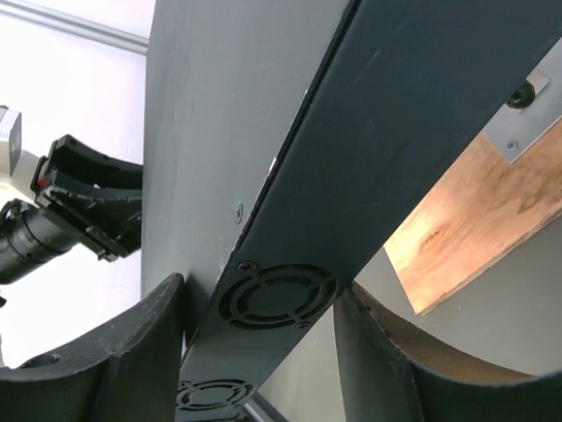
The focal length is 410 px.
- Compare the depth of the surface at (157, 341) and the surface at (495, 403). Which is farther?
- the surface at (157, 341)
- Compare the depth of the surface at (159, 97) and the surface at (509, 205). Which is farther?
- the surface at (509, 205)
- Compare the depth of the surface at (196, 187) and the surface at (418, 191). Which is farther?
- the surface at (196, 187)
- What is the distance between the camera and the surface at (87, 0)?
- around 79.8 centimetres
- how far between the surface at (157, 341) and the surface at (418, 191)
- around 7.2 centimetres
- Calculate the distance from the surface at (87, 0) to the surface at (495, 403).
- around 96.1 centimetres
